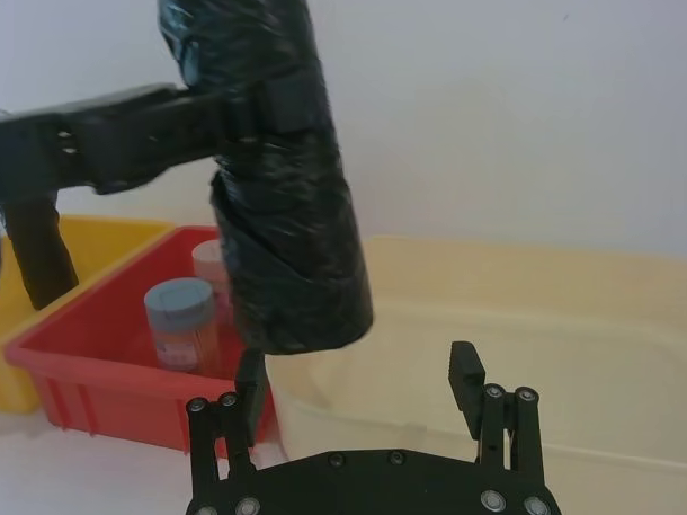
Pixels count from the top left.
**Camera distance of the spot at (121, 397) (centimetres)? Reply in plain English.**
In this image, the depth of the spot at (121, 397) is roughly 27.6 centimetres.

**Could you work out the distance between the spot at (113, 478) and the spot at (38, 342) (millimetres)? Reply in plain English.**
From the spot at (113, 478) to the spot at (38, 342) it is 109 millimetres.

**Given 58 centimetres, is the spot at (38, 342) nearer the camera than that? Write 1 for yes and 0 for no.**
1

